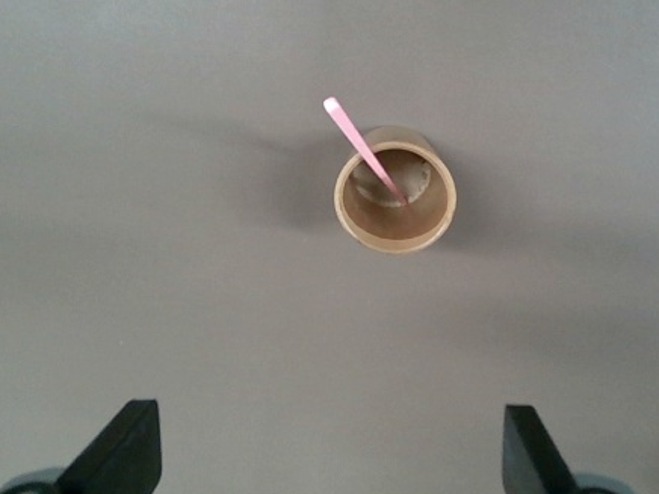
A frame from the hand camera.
Approach-axis distance from fingertips to the tan cup, please. Answer in centimeters.
30.4 cm or so.

Please give the horizontal and the vertical move that line up the jaws with the tan cup. Answer in centimeters.
2.3 cm right and 0.8 cm up, then it's aligned.

